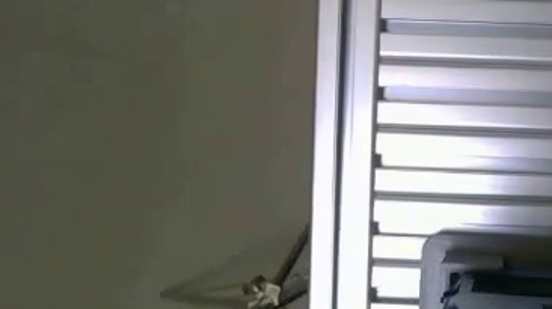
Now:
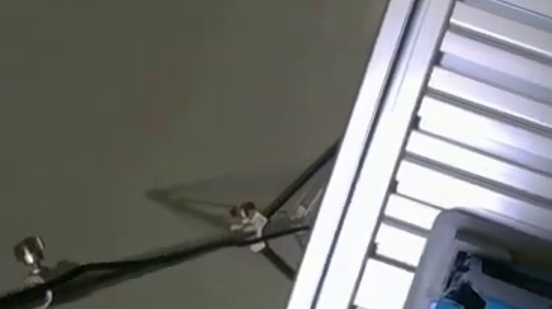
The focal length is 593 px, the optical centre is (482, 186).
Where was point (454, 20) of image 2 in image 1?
[385, 52]
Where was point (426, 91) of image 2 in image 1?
[377, 128]
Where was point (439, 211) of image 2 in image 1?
[425, 239]
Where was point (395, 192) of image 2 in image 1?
[378, 232]
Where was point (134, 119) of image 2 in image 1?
[128, 228]
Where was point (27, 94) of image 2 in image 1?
[19, 235]
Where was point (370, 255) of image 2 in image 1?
[372, 300]
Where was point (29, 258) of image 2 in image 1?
out of view
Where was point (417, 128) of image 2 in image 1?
[380, 166]
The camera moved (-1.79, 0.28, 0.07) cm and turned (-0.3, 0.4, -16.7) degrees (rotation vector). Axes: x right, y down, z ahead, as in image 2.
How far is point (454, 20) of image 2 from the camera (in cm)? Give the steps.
Same point in image 1: (385, 52)
Lens distortion: small
With the camera's turn undone = (385, 52) rotated by (0.3, -0.4, 16.7) degrees = (424, 26)
Disparity in x = 424 - 454 = -30 px
Pixels from centre = 424 - 482 = -58 px
Depth = (focal length · move right - pixels from centre · move ahead) / disparity = (593 · (-1.79) - (-58) · 0.07) / (-30) = (-1061.47 - (-4.06)) / (-30) = -1057.41 / (-30) = 35.2 cm
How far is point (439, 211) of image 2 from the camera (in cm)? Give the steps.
Same point in image 1: (425, 239)
Lens distortion: small
With the camera's turn undone = (425, 239) rotated by (0.3, -0.4, 16.7) degrees = (409, 217)
Disparity in x = 409 - 439 = -30 px
Pixels from centre = 409 - 482 = -73 px
Depth = (focal length · move right - pixels from centre · move ahead) / disparity = (593 · (-1.79) - (-73) · 0.07) / (-30) = (-1061.47 - (-5.11)) / (-30) = -1056.36 / (-30) = 35.2 cm
